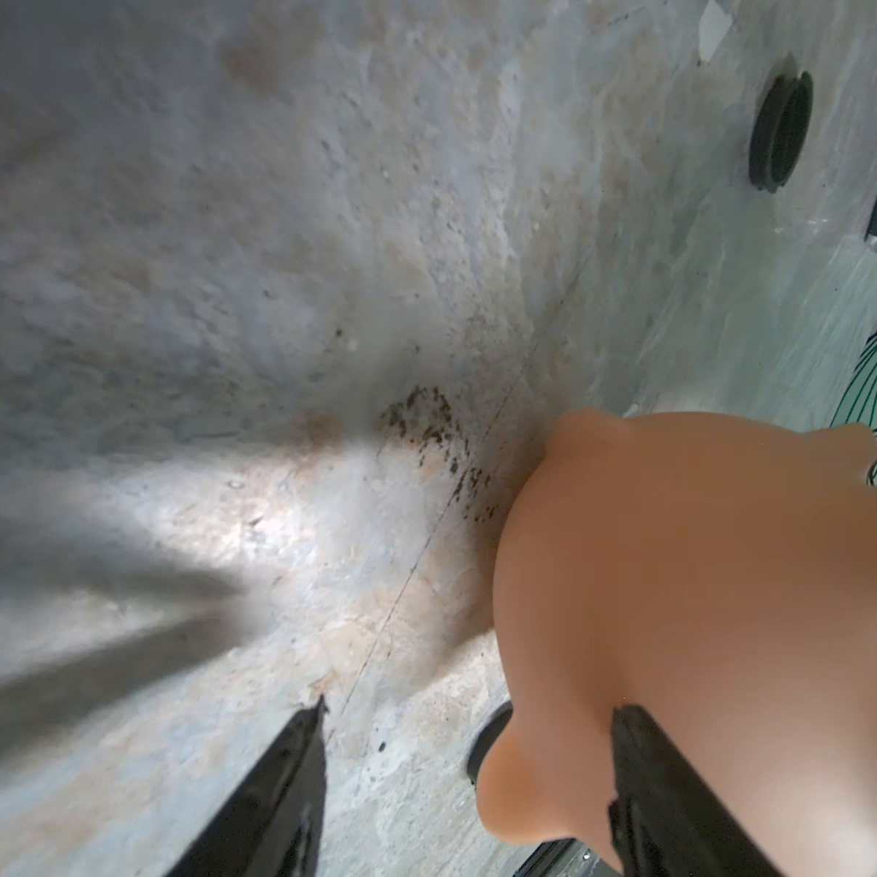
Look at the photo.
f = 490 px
1. how far to the pig @ (724, 607) from gripper tips in each direction
Tell me briefly.
To touch the pig @ (724, 607), the robot must shift its gripper 0.053m right, 0.014m up and 0.015m forward.
